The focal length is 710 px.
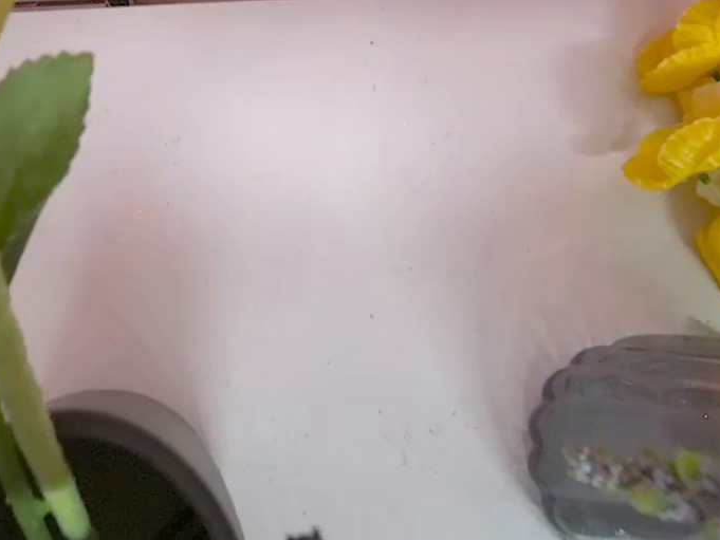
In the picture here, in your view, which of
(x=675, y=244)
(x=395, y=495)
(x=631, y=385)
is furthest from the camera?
(x=675, y=244)

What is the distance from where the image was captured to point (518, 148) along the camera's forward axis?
0.42 metres

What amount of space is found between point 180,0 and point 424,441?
0.25 meters

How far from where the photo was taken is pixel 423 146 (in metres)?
0.40

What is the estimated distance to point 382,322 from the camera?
0.38 meters

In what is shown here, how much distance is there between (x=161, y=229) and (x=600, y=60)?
0.832ft

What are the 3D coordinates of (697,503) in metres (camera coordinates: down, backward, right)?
(0.035, -0.149, 0.051)

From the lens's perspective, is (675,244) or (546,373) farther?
(675,244)

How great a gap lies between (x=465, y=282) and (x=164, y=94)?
0.18m

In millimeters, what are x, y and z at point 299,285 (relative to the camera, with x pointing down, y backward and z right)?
(7, -369, -32)

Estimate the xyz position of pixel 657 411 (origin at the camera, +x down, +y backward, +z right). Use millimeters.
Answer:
(45, -317, 99)

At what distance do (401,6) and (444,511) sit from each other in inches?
9.61

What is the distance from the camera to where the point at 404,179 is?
396mm

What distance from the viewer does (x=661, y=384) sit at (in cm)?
32.0

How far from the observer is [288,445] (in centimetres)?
35.3

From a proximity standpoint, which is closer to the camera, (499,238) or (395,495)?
(395,495)

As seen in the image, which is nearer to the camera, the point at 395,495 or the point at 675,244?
the point at 395,495

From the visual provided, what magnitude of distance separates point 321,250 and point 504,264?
0.295ft

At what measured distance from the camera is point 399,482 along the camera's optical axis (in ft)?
1.20

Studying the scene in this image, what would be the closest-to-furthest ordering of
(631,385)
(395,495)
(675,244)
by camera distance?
(631,385), (395,495), (675,244)

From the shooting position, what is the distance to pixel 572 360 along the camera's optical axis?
0.39m

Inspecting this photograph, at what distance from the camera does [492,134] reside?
0.41 meters

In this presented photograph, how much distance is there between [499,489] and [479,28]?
22.3 cm
